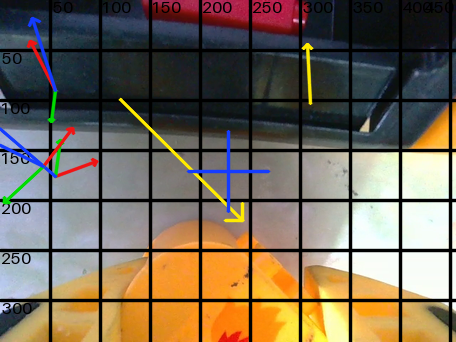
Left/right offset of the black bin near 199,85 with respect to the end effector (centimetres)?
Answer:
left by 0.7 cm
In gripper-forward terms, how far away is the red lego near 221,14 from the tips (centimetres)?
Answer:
1.0 cm
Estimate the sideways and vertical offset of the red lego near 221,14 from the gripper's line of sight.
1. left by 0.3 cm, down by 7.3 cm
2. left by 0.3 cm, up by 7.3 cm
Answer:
2
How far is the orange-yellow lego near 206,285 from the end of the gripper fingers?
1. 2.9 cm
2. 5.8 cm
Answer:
1
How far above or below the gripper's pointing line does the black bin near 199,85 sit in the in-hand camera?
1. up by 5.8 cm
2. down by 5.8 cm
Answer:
1
